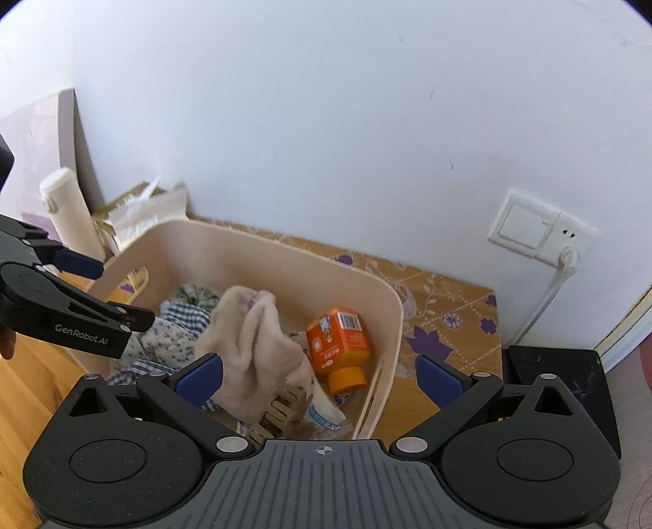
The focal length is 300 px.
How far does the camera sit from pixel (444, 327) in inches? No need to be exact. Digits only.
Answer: 15
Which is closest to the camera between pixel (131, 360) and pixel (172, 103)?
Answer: pixel (131, 360)
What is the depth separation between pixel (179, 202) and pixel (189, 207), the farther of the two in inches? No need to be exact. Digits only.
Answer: 5
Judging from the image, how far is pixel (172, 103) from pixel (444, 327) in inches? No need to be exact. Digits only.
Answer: 20
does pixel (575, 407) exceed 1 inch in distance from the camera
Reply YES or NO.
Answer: YES
